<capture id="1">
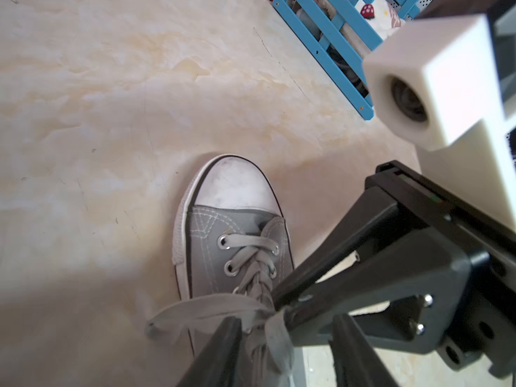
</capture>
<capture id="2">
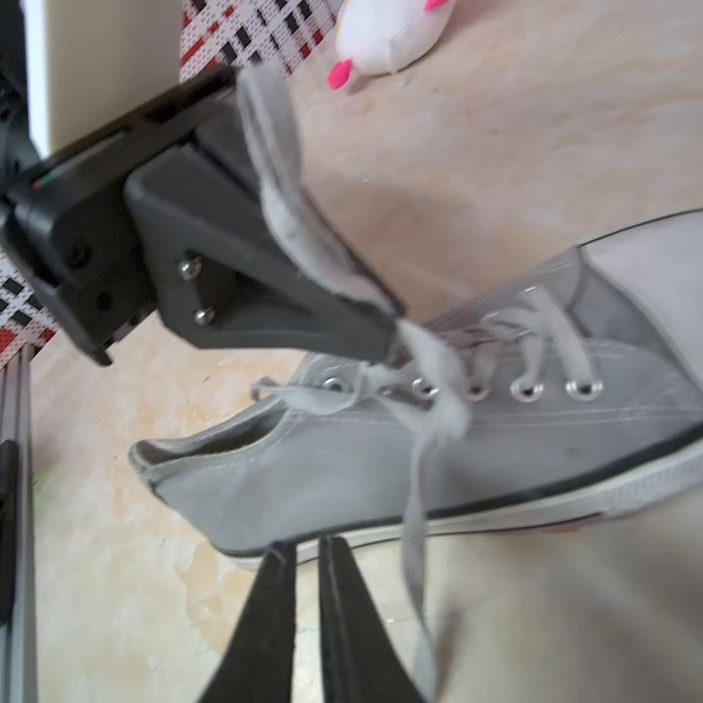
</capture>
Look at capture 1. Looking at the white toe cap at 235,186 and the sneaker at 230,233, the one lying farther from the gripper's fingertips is the white toe cap.
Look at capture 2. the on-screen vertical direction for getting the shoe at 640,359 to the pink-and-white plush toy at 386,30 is up
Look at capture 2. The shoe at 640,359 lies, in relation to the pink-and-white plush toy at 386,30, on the right side of it in the image.
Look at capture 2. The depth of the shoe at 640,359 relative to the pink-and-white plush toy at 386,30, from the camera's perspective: closer.
